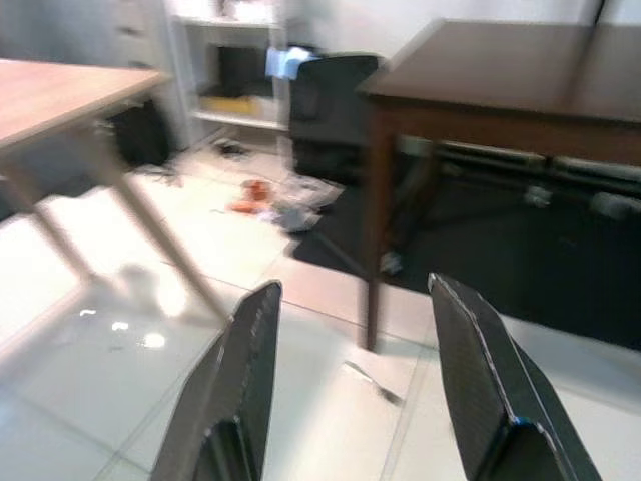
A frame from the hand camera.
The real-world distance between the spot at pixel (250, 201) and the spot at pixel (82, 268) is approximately 616 mm.
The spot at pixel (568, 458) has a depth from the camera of 63 mm.
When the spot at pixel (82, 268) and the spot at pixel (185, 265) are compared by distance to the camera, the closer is the spot at pixel (185, 265).
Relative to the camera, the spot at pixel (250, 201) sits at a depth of 1591 mm.
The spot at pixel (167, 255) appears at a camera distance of 895 mm.
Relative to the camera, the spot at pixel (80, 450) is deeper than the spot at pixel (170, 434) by 809 mm.
